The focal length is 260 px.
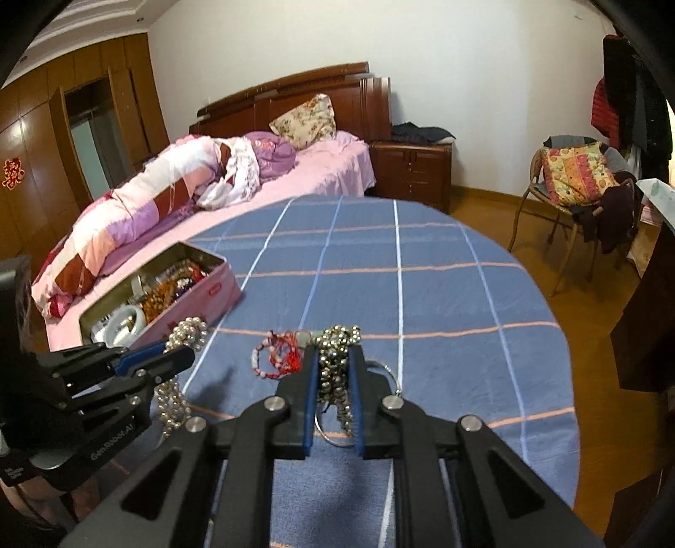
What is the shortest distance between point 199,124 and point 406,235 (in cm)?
269.7

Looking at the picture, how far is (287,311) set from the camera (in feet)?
0.851

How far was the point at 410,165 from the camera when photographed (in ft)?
4.702

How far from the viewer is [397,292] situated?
9.92 inches

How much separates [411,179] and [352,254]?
1.438 meters

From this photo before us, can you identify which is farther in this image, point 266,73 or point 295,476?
point 266,73

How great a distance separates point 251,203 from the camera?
3.102ft

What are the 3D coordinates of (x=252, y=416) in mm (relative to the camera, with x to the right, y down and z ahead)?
(-23, 39, 69)

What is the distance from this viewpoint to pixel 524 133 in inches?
47.32

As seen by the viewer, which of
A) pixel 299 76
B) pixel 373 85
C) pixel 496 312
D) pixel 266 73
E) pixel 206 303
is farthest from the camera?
pixel 266 73

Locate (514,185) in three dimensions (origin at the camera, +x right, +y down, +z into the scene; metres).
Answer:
(1.434, -0.798, 1.501)

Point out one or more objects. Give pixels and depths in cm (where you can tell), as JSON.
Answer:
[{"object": "chair", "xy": [537, 166]}, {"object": "wooden headboard", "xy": [295, 97], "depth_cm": 153.2}, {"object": "bunched metal bead chain", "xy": [336, 358]}]

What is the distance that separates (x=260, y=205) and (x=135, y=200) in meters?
0.522

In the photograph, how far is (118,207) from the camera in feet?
2.408

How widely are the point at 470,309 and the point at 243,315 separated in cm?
22.7

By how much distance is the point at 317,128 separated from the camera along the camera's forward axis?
143.0cm

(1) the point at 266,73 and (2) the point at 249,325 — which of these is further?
(1) the point at 266,73

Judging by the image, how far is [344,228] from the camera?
0.356 meters
